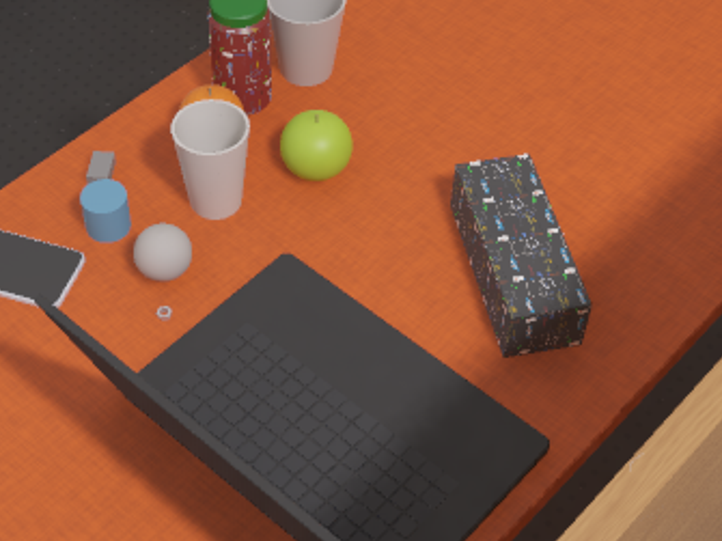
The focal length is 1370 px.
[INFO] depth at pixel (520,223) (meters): 1.34
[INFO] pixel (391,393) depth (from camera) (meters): 1.28
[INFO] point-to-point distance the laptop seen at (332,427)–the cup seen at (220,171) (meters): 0.29
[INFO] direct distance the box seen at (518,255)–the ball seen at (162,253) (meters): 0.34
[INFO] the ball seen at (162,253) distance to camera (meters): 1.32
